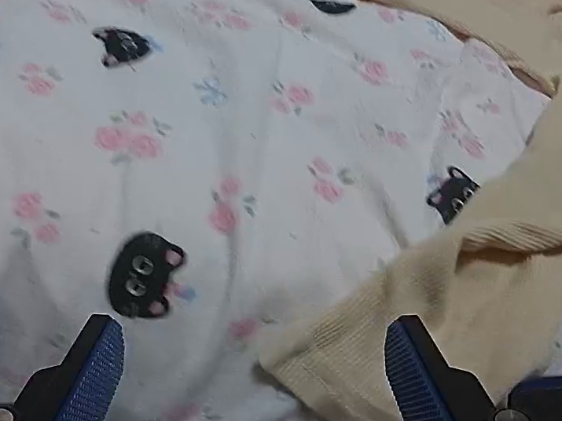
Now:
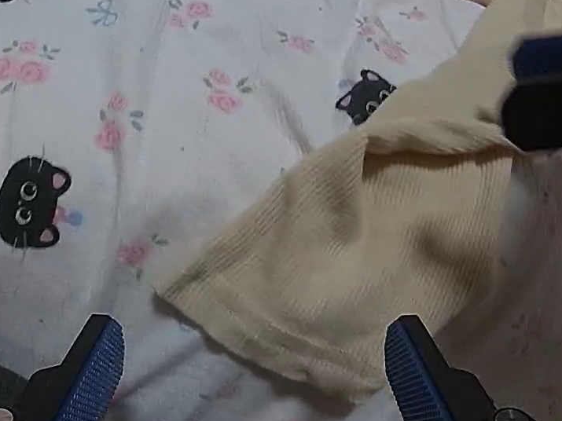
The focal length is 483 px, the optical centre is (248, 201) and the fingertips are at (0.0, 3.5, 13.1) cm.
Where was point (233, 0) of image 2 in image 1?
[331, 86]
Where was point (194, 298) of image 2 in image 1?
[294, 371]
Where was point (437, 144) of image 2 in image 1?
[515, 243]
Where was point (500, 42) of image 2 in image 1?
out of view
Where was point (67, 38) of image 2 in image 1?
[178, 115]
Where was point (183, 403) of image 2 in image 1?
out of view
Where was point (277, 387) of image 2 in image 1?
out of view
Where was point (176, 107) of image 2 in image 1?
[285, 194]
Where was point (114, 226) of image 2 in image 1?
[226, 303]
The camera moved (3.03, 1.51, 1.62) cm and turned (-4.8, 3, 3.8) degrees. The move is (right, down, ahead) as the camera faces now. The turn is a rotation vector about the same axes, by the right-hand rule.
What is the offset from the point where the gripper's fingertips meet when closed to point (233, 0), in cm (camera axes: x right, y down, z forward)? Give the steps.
Match in image 1: (331, 86)
Lens distortion: noticeable, but triangulation still works here
With the camera's turn undone = (331, 86) rotated by (4.8, -3, -3.8) degrees = (298, 39)
Shift in x = 298 - 233 = 65 px
Pixels from centre = 298 - 248 = 50 px
Depth = (focal length * move right - pixels from centre * move ahead) / shift = (483 * 3.03 - 50 * 1.62) / 65 = (1463.49 - 81) / 65 = 1382.49 / 65 = 21.3 cm
Right of the camera ≈ -0.7 cm
Down from the camera ≈ -9.4 cm
Offset = (right, down, depth) - fingertips = (-0.7, -9.4, 21.3) - (0.0, 3.5, 13.1) = (-0.7, -12.9, 8.2) cm
Between the fingers? no
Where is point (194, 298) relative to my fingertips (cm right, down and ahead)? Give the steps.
Match in image 1: (294, 371)
Lens distortion: small
With the camera's turn undone = (294, 371) rotated by (4.8, -3, -3.8) degrees = (277, 324)
Shift in x = 277 - 194 = 83 px
Pixels from centre = 277 - 248 = 29 px
Depth = (focal length * move right - pixels from centre * move ahead) / shift = (483 * 3.03 - 29 * 1.62) / 83 = (1463.49 - 46.98) / 83 = 1416.51 / 83 = 17.1 cm
Right of the camera = (x - centre x) * depth / focal length = (194 - 248) * 17.1 / 483 = -1.9 cm
Down from the camera = (y - centre y) * depth / focal length = (298 - 201) * 17.1 / 483 = 3.4 cm
Offset = (right, down, depth) - fingertips = (-1.9, 3.4, 17.1) - (0.0, 3.5, 13.1) = (-1.9, -0.1, 4.0) cm
Between the fingers? no
